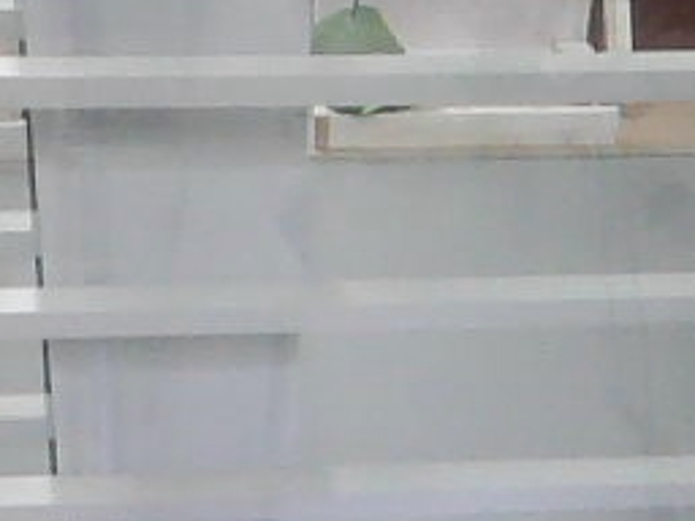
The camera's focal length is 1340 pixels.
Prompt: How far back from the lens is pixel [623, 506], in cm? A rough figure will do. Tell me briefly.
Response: The camera sees pixel [623, 506] at a depth of 40 centimetres.

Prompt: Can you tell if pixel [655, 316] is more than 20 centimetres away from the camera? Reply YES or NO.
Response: YES

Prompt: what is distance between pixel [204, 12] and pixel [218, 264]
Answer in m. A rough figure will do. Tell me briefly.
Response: From pixel [204, 12] to pixel [218, 264] it is 0.07 metres.

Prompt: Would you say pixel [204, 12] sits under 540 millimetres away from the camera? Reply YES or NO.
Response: YES

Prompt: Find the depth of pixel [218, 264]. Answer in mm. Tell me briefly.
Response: Relative to the camera, pixel [218, 264] sits at a depth of 385 millimetres.

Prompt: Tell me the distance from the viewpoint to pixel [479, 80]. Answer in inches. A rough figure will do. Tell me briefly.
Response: Pixel [479, 80] has a depth from the camera of 16 inches.

